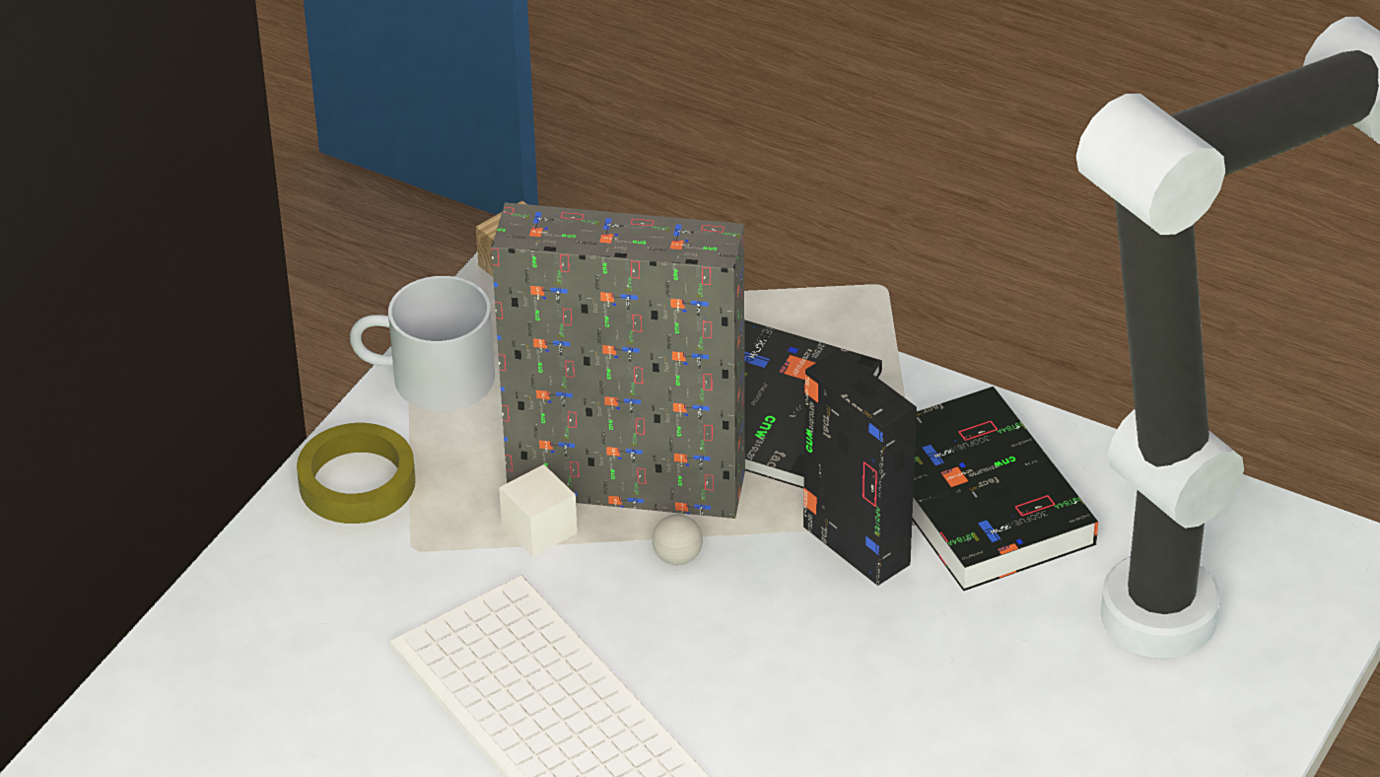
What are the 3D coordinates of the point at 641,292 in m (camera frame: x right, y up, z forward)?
(-0.040, 0.078, 2.943)

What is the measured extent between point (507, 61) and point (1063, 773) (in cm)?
179.2

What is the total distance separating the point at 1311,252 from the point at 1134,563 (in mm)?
1697

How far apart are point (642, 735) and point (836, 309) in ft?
1.828

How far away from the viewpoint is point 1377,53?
9.442ft

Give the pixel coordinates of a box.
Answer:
(859, 466)

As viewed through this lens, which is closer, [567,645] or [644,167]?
[567,645]

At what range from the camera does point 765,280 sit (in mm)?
4542

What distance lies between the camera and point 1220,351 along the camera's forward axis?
14.547 feet

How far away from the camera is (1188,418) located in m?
2.810

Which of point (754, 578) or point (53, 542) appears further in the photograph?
point (53, 542)

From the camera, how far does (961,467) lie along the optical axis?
10.183ft

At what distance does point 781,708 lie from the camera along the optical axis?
294.3cm

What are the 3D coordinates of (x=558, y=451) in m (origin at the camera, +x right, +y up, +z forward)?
(-0.112, -0.053, 3.079)

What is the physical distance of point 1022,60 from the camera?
486.4 cm

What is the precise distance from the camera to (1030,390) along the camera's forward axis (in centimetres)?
438.6

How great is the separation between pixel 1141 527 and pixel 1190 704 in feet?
0.500
